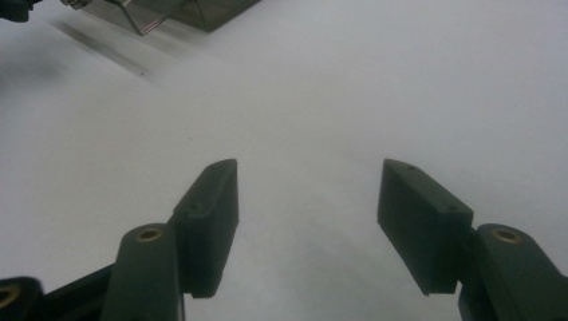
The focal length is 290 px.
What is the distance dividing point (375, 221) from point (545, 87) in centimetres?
16.7

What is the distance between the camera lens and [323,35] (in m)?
0.283

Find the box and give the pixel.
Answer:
[174, 14]

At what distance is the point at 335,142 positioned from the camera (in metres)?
0.201

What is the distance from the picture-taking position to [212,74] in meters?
0.267

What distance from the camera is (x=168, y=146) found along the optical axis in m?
0.219

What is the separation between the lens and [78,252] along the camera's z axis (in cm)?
17.5

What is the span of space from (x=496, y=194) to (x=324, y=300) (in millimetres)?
114

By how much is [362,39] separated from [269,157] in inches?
6.10

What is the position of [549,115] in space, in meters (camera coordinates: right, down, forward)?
(0.177, -0.030, 0.193)

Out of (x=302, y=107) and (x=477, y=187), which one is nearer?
(x=477, y=187)

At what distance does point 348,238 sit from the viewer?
16.0 cm

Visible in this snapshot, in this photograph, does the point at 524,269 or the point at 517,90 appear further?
the point at 517,90

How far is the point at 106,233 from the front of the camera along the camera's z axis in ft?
0.593

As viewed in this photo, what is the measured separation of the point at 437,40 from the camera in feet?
0.839

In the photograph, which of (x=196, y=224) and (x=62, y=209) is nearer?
(x=196, y=224)

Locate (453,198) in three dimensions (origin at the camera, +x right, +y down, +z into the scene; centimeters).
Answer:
(4.4, 1.0, 7.4)
